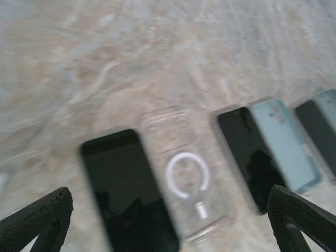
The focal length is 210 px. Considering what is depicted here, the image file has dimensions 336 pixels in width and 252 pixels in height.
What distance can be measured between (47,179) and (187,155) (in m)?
0.161

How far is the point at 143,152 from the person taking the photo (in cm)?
23.7

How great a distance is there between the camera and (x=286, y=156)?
1.043 feet

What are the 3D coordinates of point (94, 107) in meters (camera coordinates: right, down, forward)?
(-0.088, -0.024, 0.249)

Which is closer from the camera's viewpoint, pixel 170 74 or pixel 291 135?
pixel 170 74

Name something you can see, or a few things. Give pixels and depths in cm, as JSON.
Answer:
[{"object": "dark phone", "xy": [126, 191], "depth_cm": 21.8}]

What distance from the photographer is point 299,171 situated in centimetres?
31.8

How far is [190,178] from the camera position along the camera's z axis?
25.6 centimetres

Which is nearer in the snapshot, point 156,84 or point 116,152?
point 116,152

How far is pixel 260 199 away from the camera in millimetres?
270

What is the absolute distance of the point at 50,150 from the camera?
21.6cm

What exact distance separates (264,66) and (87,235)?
1.269 ft

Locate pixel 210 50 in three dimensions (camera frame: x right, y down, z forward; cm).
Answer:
(7.3, -13.0, 35.0)

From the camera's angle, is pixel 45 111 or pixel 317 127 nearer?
pixel 45 111

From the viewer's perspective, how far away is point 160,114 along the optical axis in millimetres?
274

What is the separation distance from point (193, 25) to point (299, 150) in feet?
0.908

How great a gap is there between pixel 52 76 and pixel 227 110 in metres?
0.243

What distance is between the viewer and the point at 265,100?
351 mm
